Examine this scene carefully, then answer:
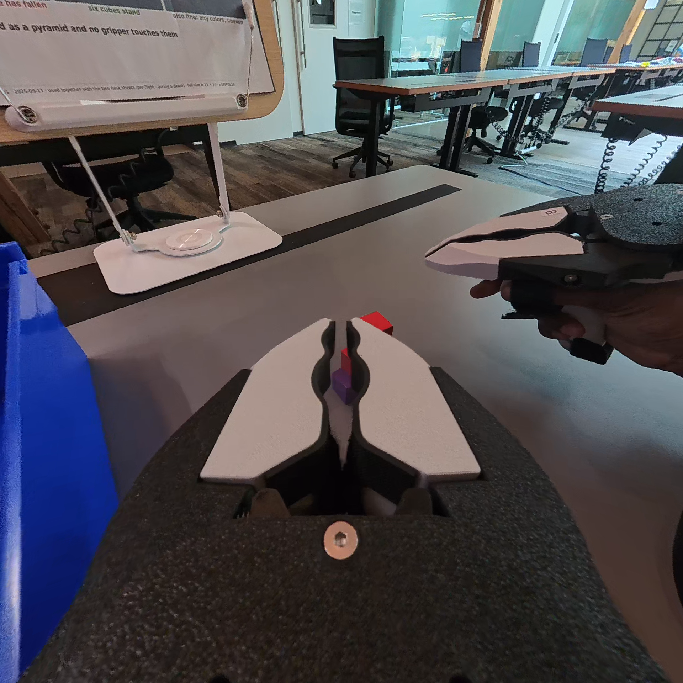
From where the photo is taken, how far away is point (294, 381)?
0.090 m

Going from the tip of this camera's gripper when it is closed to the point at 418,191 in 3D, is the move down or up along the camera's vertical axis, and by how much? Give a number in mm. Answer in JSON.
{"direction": "up", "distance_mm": 299}

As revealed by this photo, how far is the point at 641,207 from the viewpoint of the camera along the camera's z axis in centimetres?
16.2

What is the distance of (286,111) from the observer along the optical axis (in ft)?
13.482

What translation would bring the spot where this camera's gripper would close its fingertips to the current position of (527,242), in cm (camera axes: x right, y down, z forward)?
(11.5, -5.3, 3.3)

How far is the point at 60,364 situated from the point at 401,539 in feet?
0.737

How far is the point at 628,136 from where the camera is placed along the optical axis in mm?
1258

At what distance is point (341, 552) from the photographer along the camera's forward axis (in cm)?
5.2

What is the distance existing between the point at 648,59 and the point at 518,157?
3.970 m

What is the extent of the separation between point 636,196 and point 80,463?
342 millimetres

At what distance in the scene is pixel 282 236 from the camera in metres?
0.439

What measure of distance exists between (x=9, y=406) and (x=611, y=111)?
6.211ft

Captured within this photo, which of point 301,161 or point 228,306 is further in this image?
point 301,161

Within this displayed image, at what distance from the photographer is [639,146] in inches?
135.23

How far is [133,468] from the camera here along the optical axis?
19.1 cm

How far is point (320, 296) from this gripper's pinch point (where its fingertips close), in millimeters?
194

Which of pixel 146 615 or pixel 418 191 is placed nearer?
pixel 146 615

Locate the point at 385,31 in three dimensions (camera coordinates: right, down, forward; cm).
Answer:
(65.4, -458.4, 423.2)

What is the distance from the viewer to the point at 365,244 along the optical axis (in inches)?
16.67

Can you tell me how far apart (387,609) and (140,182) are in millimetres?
1817

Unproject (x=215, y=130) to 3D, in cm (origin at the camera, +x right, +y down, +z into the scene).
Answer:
(-15.6, -26.1, 35.4)

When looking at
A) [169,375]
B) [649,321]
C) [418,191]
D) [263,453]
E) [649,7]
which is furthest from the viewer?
[649,7]

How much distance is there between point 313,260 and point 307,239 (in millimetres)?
63

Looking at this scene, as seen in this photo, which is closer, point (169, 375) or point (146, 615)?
point (146, 615)

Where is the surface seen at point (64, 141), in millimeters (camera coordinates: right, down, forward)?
(-1113, -804, 1153)

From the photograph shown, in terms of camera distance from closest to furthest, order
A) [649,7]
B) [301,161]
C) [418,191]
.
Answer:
[418,191] → [301,161] → [649,7]

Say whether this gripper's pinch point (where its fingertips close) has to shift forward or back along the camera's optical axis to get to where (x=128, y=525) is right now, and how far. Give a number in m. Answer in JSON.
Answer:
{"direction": "back", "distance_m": 0.088}
